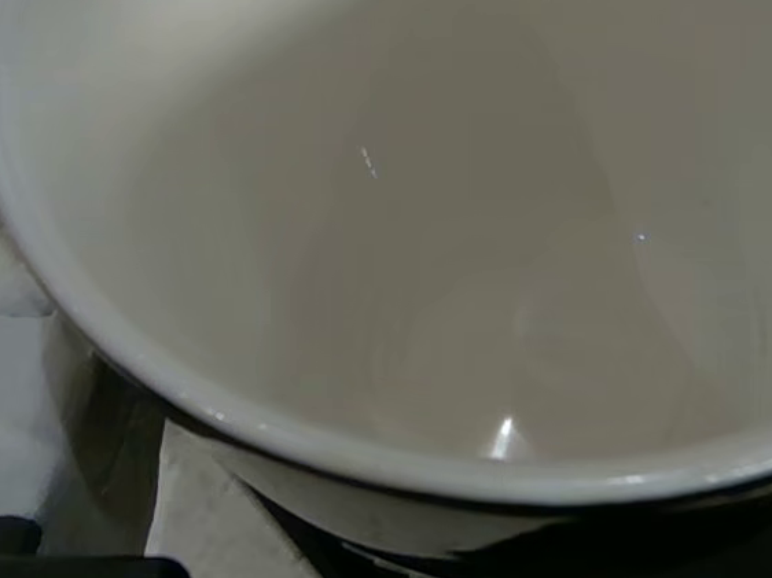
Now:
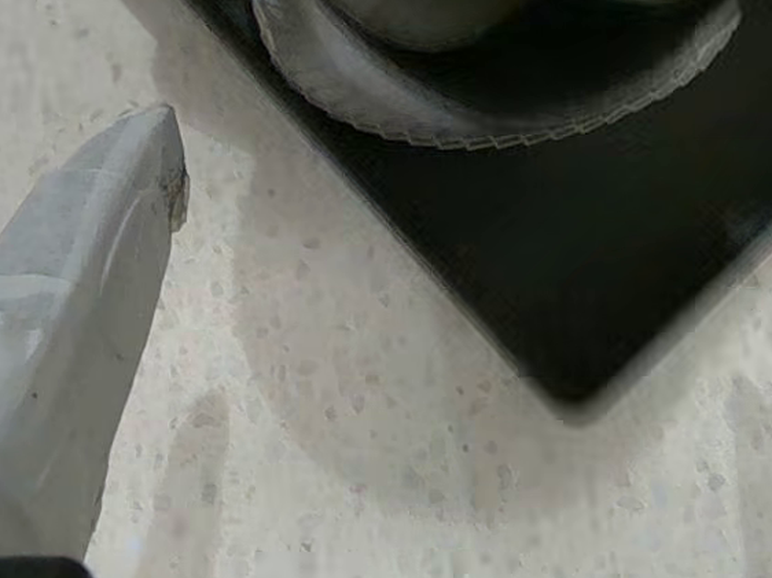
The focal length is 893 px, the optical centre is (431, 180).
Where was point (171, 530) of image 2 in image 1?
out of view
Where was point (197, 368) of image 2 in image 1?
out of view
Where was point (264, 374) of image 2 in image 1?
out of view
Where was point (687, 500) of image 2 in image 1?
out of view
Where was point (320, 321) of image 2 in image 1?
out of view
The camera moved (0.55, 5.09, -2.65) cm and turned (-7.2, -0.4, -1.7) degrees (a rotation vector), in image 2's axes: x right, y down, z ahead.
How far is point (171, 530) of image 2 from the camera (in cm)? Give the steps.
Same point in image 1: out of view, so can't triangulate
Depth ≈ 16.1 cm
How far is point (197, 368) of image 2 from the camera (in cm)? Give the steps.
Same point in image 1: out of view, so can't triangulate
Depth ≈ 17.1 cm
